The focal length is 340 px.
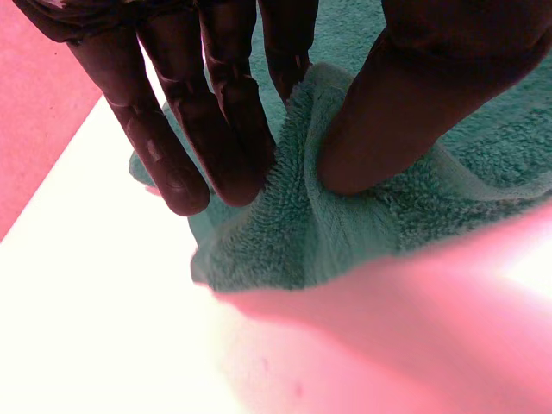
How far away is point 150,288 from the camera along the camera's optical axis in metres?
0.283

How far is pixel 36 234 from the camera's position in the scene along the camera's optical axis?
487 mm

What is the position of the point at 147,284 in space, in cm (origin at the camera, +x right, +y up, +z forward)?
(-11.1, -6.3, 28.8)

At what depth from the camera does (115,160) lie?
0.439 meters

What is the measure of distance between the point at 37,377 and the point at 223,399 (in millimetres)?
241

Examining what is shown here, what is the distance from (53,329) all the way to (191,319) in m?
0.202

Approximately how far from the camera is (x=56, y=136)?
1.883 feet

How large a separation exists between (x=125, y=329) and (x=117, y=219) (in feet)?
0.438

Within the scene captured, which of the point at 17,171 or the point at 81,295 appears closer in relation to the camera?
the point at 81,295

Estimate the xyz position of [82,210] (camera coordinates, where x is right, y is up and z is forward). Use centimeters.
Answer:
(-24.8, -0.1, 42.9)

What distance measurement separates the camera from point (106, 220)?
38.0 centimetres

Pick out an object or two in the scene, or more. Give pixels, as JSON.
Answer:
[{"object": "towel", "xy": [310, 216]}]

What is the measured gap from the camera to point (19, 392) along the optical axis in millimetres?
330

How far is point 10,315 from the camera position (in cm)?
41.8

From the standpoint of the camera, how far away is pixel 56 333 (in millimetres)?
337

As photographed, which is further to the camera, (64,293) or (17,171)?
(17,171)

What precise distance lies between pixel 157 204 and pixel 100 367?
0.489 ft

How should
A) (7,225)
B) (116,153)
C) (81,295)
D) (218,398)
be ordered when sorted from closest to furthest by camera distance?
(218,398) → (81,295) → (116,153) → (7,225)
